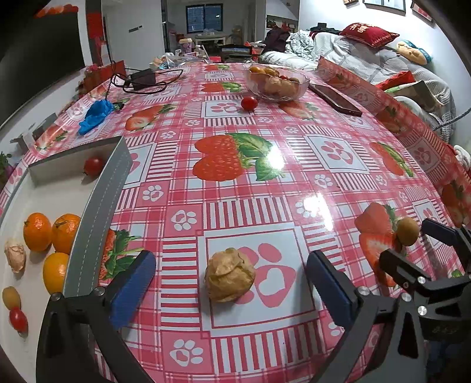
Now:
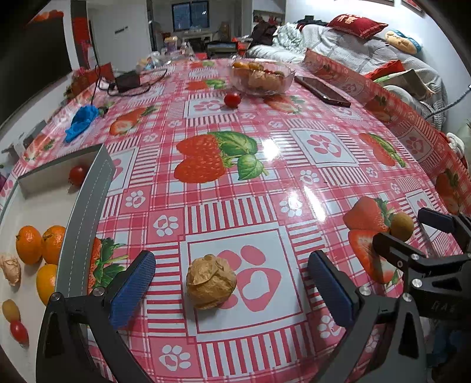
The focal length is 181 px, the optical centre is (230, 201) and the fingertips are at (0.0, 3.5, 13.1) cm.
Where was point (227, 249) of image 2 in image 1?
[245, 245]
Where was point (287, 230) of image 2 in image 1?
[302, 230]
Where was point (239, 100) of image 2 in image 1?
[256, 104]
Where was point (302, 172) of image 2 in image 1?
[316, 176]
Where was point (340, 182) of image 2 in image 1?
[352, 188]
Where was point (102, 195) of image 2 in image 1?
[118, 187]
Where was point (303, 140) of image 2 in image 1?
[317, 146]
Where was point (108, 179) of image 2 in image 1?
[125, 173]
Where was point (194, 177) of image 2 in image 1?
[213, 175]
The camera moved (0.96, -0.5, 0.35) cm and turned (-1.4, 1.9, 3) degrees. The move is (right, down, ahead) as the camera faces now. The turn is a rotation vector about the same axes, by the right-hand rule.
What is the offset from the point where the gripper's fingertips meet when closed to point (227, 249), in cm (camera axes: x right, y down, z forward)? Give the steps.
Same point in image 1: (245, 245)
Lens distortion: small
With the camera's turn undone = (245, 245) rotated by (1.4, -1.9, -3) degrees = (241, 240)
Parallax in x = 241 - 227 = 14 px
Pixels from centre = 241 - 230 = 11 px
Depth = (focal length * move right - pixels from centre * move ahead) / parallax = (181 * 0.96 - 11 * 0.35) / 14 = (173.76 - 3.85) / 14 = 169.91 / 14 = 12.1 cm
Right of the camera = (x - centre x) * depth / focal length = (227 - 230) * 12.1 / 181 = -0.2 cm
Down from the camera = (y - centre y) * depth / focal length = (249 - 201) * 12.1 / 181 = 3.2 cm
Offset = (right, down, depth) - fingertips = (-0.2, 3.2, 12.1) - (0.0, 3.5, 13.1) = (-0.2, -0.3, -1.0) cm
Between the fingers? yes
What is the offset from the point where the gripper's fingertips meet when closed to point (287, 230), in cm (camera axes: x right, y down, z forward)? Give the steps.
Same point in image 1: (302, 230)
Lens distortion: small
With the camera's turn undone = (302, 230) rotated by (1.4, -1.9, -3) degrees = (296, 222)
Parallax in x = 296 - 287 = 9 px, too small to triangulate
Depth: about 12.5 cm
Right of the camera: about 4.1 cm
Down from the camera: about 2.1 cm
Offset = (right, down, depth) - fingertips = (4.1, 2.1, 12.5) - (0.0, 3.5, 13.1) = (4.1, -1.4, -0.6) cm
Between the fingers? maybe
